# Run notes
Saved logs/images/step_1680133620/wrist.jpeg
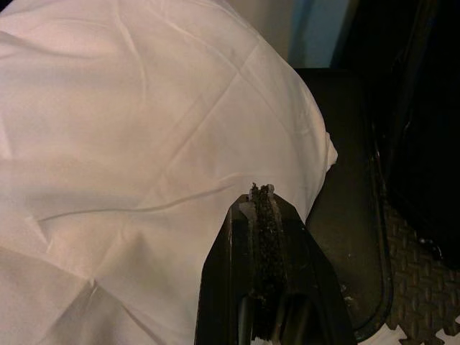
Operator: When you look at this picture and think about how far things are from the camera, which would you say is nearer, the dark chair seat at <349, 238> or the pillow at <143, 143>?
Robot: The pillow, I think.
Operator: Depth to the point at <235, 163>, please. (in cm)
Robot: About 21.3 cm.
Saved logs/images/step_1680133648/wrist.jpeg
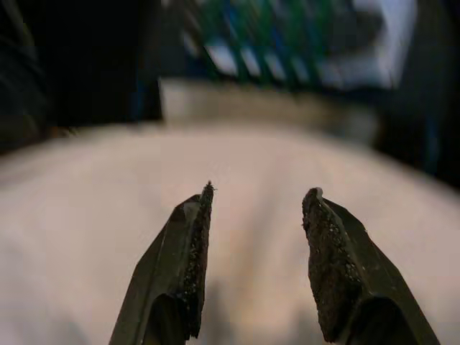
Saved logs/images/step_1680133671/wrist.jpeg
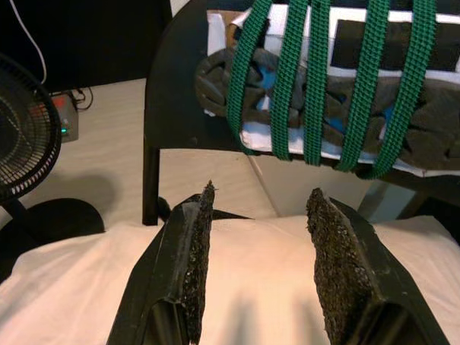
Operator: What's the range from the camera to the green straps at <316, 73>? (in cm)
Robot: Around 25.2 cm.
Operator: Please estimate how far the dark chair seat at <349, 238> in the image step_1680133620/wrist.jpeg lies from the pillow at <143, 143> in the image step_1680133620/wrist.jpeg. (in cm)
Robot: That's roughly 28.2 cm.
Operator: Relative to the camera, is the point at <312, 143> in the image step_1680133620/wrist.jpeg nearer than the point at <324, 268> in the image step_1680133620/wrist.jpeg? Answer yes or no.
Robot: no
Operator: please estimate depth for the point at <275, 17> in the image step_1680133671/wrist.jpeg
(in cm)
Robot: Around 26.2 cm.
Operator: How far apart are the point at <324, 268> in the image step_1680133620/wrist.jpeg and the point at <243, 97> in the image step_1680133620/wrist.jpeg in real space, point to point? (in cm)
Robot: Looks like 17.6 cm.
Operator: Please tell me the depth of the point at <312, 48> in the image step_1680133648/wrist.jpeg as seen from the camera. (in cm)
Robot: It's roughly 35.8 cm from the lens.
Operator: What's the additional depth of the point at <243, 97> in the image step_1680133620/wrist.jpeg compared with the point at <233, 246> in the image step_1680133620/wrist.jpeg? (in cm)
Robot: 15.3 cm farther.
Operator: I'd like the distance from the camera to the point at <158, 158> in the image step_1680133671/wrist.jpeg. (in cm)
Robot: It's about 39.3 cm away.
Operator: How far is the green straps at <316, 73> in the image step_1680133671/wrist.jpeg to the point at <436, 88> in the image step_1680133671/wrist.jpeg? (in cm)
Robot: roughly 9.0 cm
